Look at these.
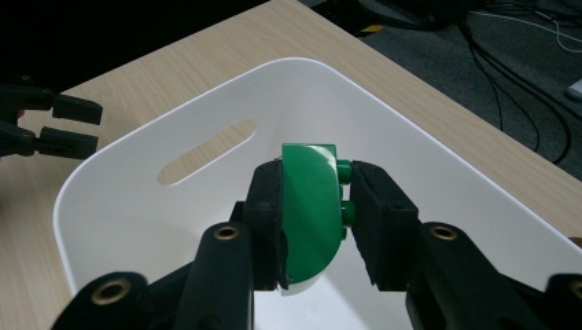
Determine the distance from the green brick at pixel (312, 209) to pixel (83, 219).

5.3 inches.

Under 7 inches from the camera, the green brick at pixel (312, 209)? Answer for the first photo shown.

Yes.

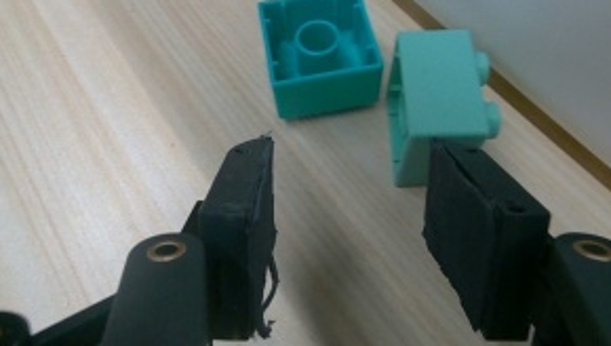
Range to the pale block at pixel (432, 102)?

4.3 inches.

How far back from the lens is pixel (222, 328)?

3.1 inches.

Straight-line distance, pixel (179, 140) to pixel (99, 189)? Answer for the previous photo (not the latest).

2.1 inches.

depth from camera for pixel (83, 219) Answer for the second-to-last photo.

6.2 inches.

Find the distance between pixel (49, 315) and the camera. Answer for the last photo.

4.9 inches.

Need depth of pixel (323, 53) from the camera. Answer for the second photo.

5.1 inches.

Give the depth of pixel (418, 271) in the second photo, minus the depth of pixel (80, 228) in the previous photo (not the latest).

-1.2 inches.

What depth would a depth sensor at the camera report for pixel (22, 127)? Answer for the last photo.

5.9 inches.

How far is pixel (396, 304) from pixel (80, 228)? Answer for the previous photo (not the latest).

9.3 inches.

